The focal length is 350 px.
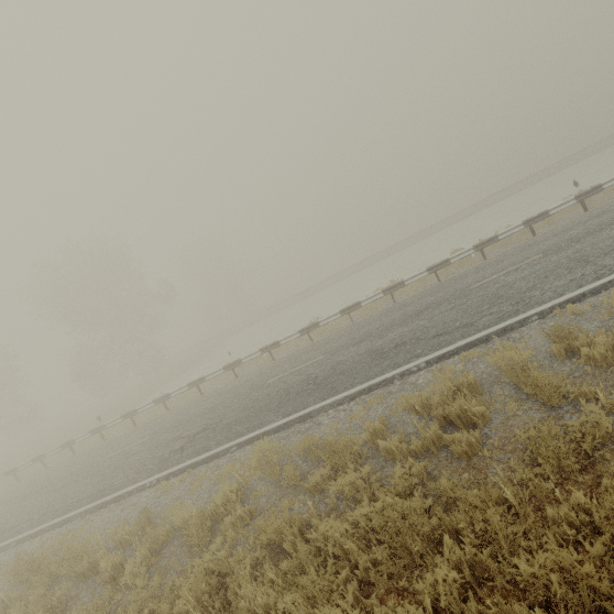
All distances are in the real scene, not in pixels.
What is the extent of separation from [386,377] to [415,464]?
129 inches

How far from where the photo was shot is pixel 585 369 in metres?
5.35

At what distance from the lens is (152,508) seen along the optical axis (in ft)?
25.7

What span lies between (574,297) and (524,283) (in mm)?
1942

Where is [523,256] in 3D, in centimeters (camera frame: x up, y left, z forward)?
(163, -702, 1177)

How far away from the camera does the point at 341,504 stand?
5.09 metres

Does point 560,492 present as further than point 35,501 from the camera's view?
No

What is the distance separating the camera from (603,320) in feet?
20.9

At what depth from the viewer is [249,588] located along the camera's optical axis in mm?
4215

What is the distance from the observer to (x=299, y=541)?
4.50 metres

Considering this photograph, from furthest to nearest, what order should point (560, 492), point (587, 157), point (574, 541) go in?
point (587, 157) → point (560, 492) → point (574, 541)

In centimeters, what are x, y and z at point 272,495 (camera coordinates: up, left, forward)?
(-327, 61, 608)

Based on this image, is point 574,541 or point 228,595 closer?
point 574,541

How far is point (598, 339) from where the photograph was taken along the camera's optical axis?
546cm

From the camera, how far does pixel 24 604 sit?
6289 mm

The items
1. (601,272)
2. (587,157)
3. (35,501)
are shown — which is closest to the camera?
(601,272)

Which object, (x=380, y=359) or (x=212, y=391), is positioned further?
(x=212, y=391)

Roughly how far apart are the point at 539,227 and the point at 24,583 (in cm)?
2116

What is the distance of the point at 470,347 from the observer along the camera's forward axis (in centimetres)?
774

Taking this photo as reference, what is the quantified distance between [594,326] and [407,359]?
3504 mm
